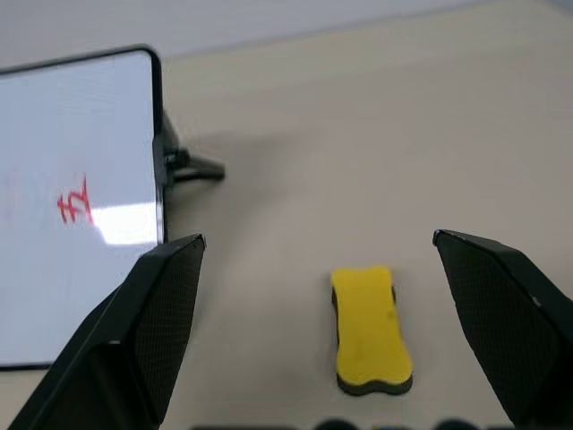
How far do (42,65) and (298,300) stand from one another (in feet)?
0.751

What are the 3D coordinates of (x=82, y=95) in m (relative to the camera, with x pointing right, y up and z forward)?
(-0.129, 0.077, 0.227)

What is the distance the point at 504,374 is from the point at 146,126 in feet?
0.706

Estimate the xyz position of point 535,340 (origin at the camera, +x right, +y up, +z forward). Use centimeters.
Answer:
(4.6, -2.3, 6.3)

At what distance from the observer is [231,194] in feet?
0.956

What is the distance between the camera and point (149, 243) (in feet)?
0.693

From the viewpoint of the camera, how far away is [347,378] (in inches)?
6.93

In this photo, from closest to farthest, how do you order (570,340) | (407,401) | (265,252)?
1. (570,340)
2. (407,401)
3. (265,252)

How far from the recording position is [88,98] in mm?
226

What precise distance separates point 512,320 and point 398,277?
15.9 centimetres

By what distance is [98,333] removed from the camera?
59 millimetres

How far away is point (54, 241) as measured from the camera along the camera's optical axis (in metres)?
0.218

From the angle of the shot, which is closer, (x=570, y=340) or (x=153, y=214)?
(x=570, y=340)

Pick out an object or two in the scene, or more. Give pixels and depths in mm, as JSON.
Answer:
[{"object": "eraser", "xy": [371, 328], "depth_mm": 190}]

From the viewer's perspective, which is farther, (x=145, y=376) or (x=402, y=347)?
(x=402, y=347)

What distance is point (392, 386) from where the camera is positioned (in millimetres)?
174

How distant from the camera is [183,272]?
8.4cm
